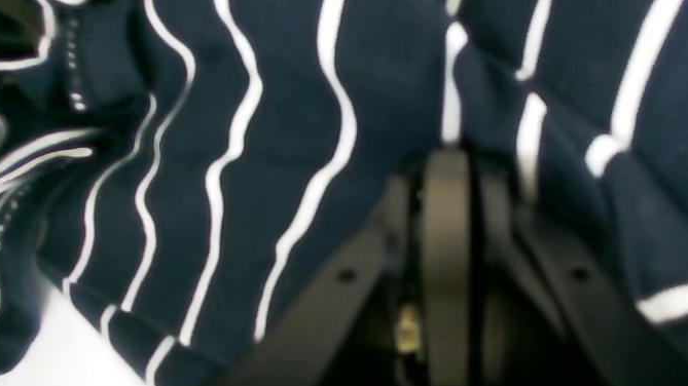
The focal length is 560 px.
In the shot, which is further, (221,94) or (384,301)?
(221,94)

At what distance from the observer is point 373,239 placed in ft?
0.304

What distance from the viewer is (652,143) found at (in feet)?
0.302

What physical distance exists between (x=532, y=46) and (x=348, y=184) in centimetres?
5.2

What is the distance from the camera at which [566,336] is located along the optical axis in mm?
67

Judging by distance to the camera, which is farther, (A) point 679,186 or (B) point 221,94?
(B) point 221,94

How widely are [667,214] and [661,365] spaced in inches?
1.52

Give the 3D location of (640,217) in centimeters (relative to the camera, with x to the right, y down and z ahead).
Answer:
(5.0, 0.4, 8.7)

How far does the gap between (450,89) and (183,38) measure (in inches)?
3.41

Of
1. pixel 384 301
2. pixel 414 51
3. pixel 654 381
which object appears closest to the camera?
pixel 654 381

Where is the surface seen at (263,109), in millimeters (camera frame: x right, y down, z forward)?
(-18, -20, 147)

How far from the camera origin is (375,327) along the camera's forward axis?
8.3 centimetres

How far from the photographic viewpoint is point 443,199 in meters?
0.094

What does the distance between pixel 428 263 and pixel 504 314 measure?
0.015 meters

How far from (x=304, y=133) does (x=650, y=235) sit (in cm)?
8.3

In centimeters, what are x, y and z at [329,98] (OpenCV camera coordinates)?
(-0.2, -2.2, 13.4)

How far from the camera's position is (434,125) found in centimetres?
11.8

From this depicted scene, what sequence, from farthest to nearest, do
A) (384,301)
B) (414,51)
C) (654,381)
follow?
(414,51), (384,301), (654,381)

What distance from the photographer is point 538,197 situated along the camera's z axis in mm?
98

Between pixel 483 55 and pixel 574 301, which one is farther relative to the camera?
pixel 483 55

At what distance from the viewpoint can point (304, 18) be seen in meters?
0.141

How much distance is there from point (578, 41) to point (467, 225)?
0.044 m

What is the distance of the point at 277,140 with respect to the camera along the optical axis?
14.5 centimetres
